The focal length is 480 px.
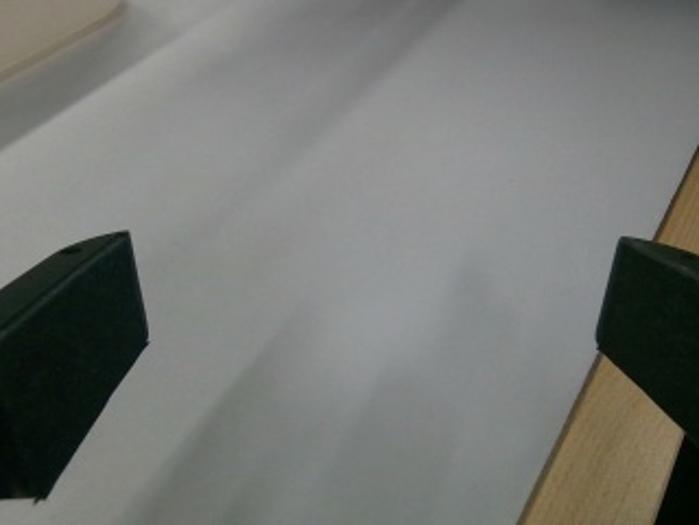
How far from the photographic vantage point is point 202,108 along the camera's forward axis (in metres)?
0.191

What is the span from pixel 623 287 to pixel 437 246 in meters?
0.075

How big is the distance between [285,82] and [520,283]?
5.02 inches

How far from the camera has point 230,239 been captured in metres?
0.156

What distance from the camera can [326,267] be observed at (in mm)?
151

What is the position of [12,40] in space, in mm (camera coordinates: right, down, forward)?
(-135, -89, 185)

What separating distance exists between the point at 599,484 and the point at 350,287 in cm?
8.3

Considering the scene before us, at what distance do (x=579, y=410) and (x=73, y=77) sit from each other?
22.8cm

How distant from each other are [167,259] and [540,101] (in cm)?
16.2

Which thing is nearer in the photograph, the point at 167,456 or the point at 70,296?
the point at 70,296

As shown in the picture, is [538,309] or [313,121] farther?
[313,121]

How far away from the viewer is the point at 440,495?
11.5cm

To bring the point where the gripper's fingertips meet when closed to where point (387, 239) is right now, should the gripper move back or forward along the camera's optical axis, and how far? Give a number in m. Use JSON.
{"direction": "forward", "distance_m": 0.047}

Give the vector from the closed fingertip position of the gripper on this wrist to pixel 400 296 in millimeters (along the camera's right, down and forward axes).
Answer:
(8, 8, 34)

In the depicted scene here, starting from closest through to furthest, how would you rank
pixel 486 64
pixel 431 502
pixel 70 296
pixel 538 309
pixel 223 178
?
1. pixel 70 296
2. pixel 431 502
3. pixel 538 309
4. pixel 223 178
5. pixel 486 64

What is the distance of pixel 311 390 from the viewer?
0.129m

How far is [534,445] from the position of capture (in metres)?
0.123

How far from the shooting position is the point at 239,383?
129mm

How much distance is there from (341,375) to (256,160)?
0.290 feet

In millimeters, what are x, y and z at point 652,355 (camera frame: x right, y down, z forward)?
(51, 16, 81)

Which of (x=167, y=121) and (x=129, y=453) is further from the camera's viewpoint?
(x=167, y=121)

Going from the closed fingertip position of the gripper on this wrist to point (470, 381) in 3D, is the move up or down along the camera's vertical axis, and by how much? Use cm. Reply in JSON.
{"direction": "down", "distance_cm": 3.1}

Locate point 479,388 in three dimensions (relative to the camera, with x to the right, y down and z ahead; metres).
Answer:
(0.036, 0.035, 0.131)

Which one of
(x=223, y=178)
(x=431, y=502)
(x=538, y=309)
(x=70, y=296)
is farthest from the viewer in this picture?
(x=223, y=178)

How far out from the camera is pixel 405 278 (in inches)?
5.90

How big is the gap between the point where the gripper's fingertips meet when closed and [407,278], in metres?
0.040

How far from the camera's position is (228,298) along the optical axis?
5.65 inches
